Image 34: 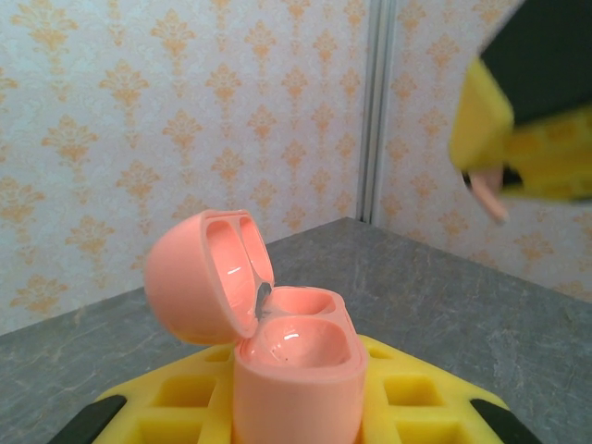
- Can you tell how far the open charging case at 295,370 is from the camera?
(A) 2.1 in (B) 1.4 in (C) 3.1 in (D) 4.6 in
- A
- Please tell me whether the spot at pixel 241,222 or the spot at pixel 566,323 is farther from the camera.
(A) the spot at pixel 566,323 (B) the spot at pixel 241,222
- A
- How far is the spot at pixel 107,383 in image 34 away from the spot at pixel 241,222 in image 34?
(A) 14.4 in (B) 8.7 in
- A
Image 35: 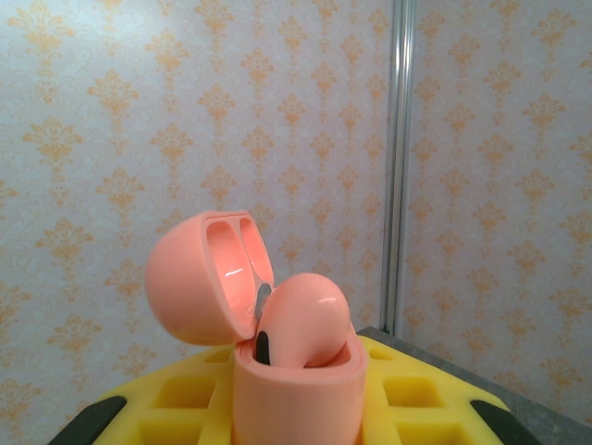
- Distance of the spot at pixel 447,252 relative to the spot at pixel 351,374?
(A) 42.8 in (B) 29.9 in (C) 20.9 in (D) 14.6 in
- B
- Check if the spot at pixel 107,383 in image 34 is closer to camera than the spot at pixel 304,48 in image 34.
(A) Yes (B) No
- A
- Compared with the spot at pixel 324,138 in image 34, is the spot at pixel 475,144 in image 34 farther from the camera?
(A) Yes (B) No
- B
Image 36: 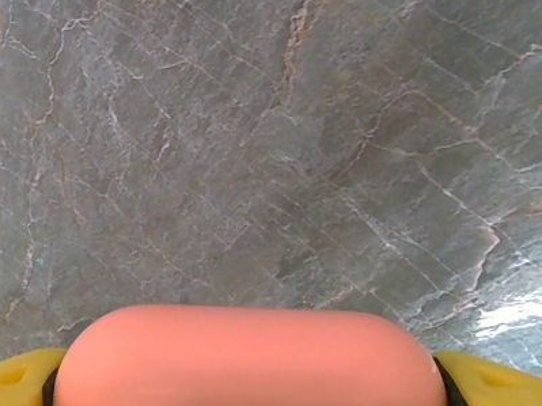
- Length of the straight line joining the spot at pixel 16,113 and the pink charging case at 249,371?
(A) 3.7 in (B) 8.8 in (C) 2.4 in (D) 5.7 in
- D
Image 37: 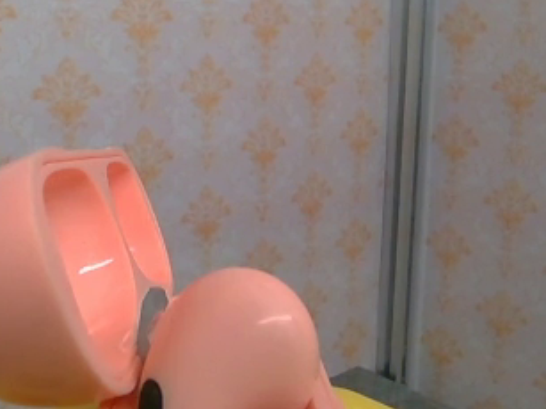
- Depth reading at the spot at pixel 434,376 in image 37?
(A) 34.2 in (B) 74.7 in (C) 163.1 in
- A
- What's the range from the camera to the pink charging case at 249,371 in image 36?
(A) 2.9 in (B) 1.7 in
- A
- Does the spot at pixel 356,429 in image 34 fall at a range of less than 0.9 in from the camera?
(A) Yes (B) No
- B
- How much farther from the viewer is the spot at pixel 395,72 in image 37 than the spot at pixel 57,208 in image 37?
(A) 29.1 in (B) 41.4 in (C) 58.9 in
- A
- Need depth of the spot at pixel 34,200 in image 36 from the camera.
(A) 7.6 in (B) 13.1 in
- A
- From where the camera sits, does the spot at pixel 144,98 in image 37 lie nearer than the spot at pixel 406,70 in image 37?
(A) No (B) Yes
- B
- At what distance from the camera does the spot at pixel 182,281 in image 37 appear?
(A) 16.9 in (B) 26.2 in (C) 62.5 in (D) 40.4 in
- B
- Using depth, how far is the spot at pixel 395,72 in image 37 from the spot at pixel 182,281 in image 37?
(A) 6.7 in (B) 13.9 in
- B
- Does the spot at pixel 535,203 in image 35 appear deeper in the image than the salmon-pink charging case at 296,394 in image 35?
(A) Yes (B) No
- A
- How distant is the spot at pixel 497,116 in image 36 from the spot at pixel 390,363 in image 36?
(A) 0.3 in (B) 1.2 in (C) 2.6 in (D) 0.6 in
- C
